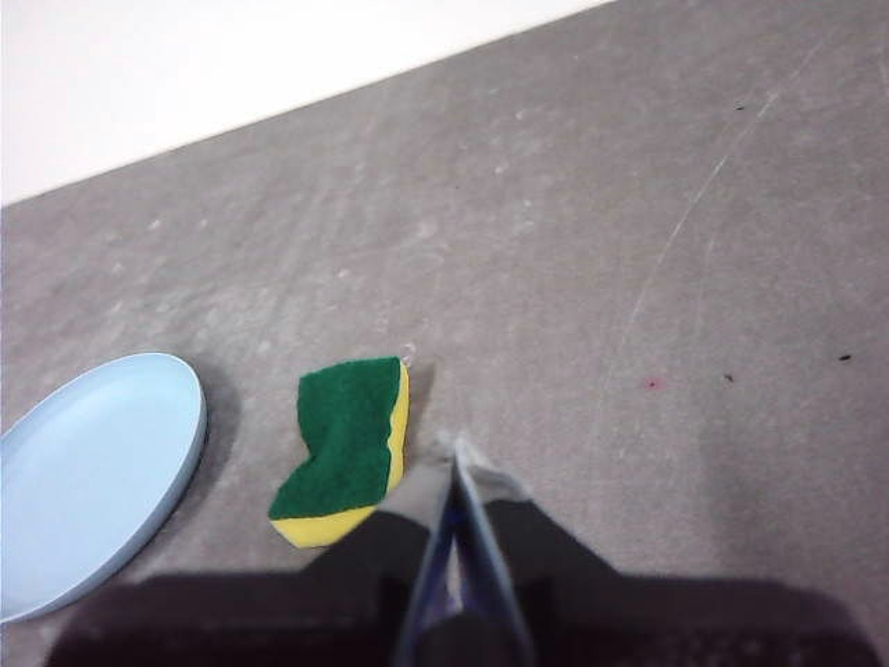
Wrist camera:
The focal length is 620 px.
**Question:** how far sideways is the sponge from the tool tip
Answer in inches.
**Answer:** 2.3 inches left

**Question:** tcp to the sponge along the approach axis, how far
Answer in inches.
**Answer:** 7.1 inches

